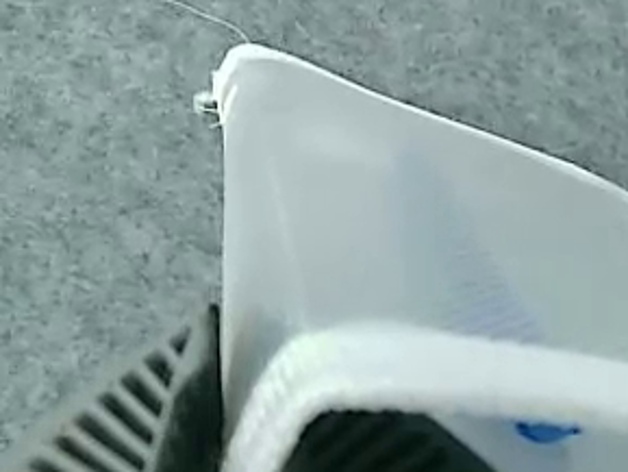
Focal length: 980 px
[request] How far from the camera would you say pixel 290,438 is (m)?
[reply] Close to 0.104m.
[request] Please verify whether the lens is less than 0.5m from pixel 396,44. Answer yes or no.
[reply] yes
[request] How much distance separates the camera from pixel 220,253 (m)?
[reply] The depth is 0.269m.
[request] Pixel 372,455 closer than pixel 68,290? Answer yes or no.
[reply] yes
[request] which is deeper pixel 372,390 or pixel 492,46
[reply] That's pixel 492,46.
[request] Determine the distance from pixel 68,290 to pixel 492,46. Give it in m.
[reply] About 0.141m apart.
